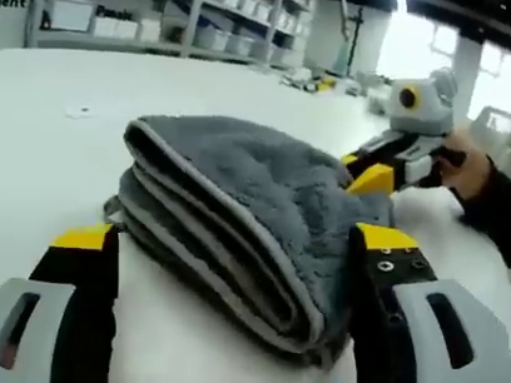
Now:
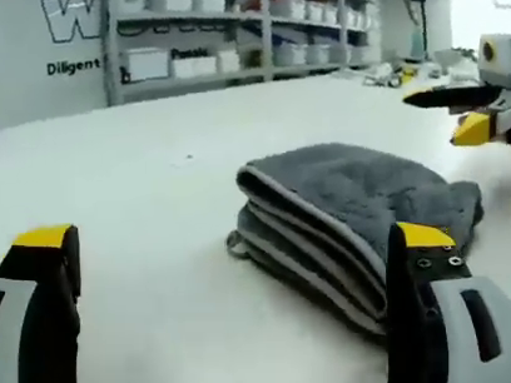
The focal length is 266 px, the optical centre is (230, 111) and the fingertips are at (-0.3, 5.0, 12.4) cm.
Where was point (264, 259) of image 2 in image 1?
[143, 235]
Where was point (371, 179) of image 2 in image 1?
[279, 165]
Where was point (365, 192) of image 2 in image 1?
[271, 176]
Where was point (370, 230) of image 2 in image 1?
[275, 223]
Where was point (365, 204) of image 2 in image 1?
[270, 191]
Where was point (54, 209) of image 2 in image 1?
out of view
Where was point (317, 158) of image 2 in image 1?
[220, 129]
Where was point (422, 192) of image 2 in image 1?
[334, 191]
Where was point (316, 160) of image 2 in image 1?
[219, 132]
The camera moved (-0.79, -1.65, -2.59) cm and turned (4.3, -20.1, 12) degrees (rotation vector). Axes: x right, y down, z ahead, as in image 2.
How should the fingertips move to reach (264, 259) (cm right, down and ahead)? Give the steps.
Match in image 1: (143, 235)
Lens distortion: too large to triangulate
Depth: about 18.3 cm
Right of the camera: about 2.7 cm
Down from the camera: about 11.5 cm
Offset = (right, down, depth) - fingertips = (2.7, 11.5, 18.3) - (-0.3, 5.0, 12.4) = (3.0, 6.5, 5.9) cm
Between the fingers? no
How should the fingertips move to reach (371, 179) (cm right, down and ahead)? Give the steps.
Match in image 1: (279, 165)
Lens distortion: too large to triangulate
Depth: about 18.6 cm
Right of the camera: about 11.3 cm
Down from the camera: about 5.4 cm
Offset = (right, down, depth) - fingertips = (11.3, 5.4, 18.6) - (-0.3, 5.0, 12.4) = (11.6, 0.4, 6.2) cm
Between the fingers? no
